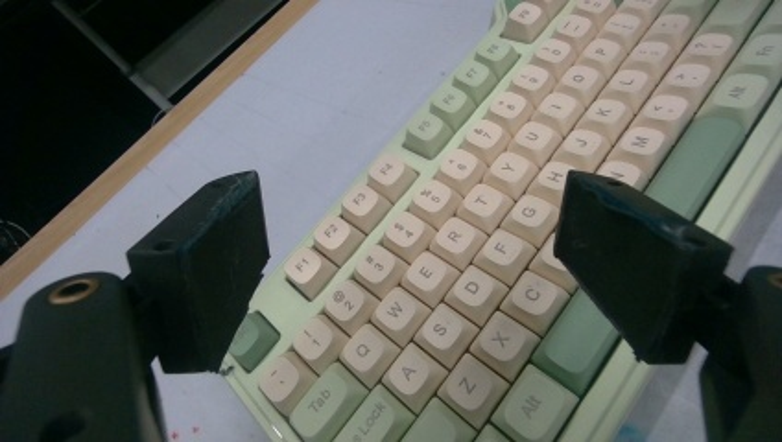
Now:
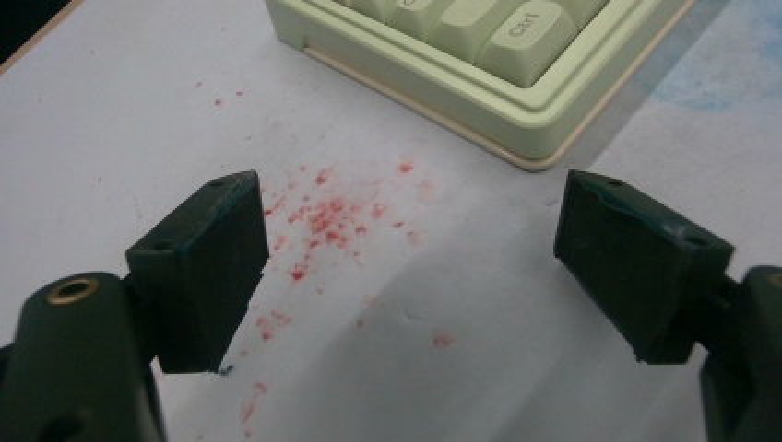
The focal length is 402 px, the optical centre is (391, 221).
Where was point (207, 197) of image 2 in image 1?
on the gripper
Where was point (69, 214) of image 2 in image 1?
out of view
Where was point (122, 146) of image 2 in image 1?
out of view
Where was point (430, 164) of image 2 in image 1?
out of view
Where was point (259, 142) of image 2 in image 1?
out of view
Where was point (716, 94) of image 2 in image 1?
out of view
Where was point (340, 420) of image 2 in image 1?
out of view
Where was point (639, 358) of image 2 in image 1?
on the gripper
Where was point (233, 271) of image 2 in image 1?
on the gripper
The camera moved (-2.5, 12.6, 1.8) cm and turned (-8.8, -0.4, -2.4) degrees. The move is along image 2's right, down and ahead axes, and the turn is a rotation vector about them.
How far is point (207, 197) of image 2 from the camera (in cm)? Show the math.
Same point in image 1: it moves with the camera, so can't triangulate
Depth ≈ 8.7 cm
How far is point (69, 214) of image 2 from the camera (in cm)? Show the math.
Same point in image 1: out of view, so can't triangulate
Depth ≈ 19.2 cm
